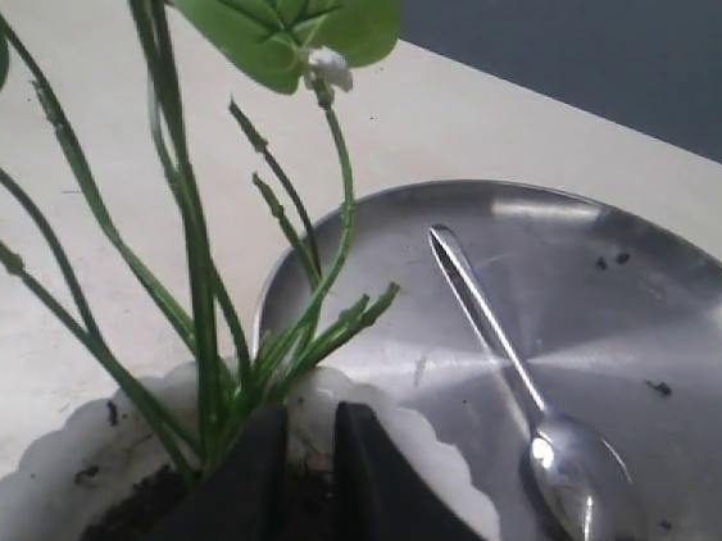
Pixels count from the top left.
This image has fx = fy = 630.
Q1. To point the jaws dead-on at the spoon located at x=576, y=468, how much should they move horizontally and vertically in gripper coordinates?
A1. 10.4 cm to the right, then 8.5 cm down.

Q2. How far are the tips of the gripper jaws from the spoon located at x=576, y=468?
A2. Approx. 17.2 cm.

